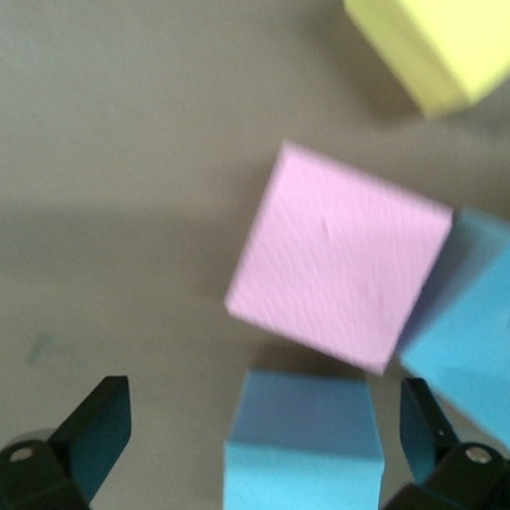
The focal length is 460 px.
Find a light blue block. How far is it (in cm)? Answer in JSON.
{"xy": [302, 444], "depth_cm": 17.8}
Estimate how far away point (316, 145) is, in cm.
21.1
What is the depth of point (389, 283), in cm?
16.4
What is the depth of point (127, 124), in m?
0.213
